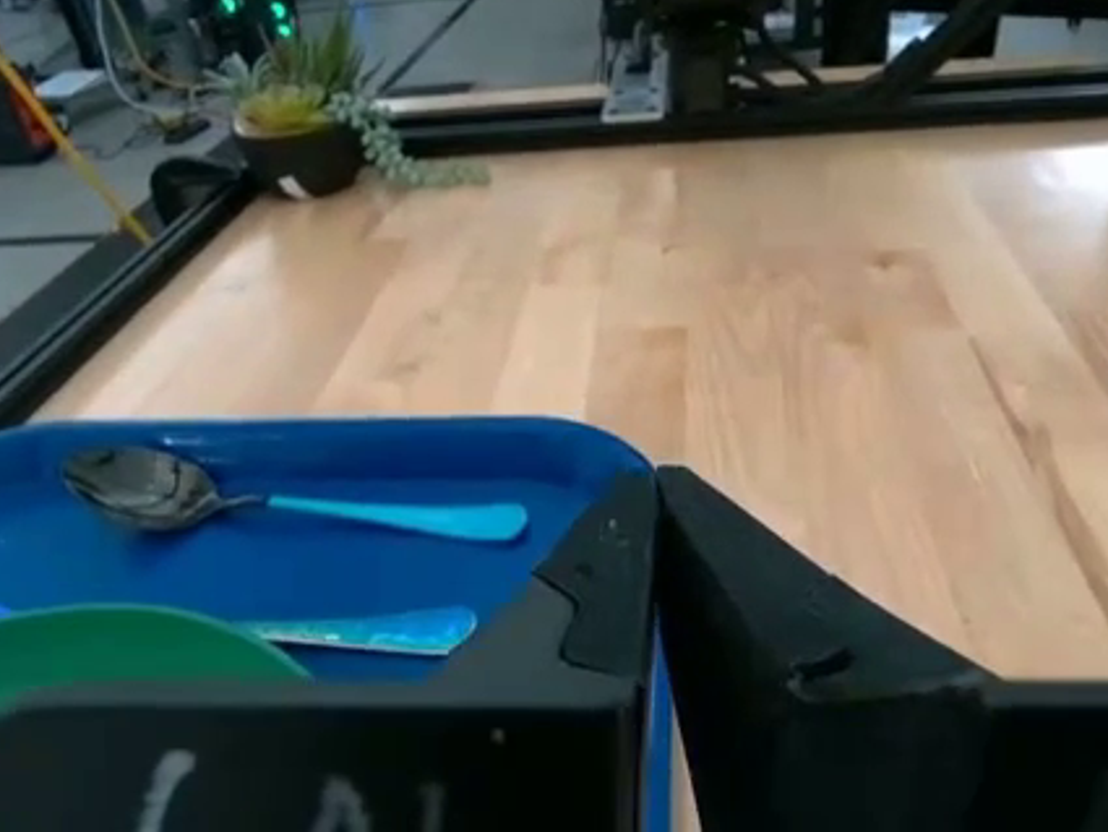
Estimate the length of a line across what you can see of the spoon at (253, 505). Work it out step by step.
Physical size ≈ 18.8 cm
Endpoints: (65, 477), (493, 542)
Size in the image = √((493 − 65)² + (542 − 477)²) = 433 px
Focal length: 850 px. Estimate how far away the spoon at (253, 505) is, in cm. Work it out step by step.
Depth = focal length × physical size / size in the image = 850 × 18.8 / 433 = 36.9 cm
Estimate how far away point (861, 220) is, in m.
0.539
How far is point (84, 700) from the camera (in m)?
0.035
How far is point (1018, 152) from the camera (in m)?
0.603
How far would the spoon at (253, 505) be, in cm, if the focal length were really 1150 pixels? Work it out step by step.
Depth = focal length × physical size / size in the image = 1150 × 18.8 / 433 = 49.9 cm
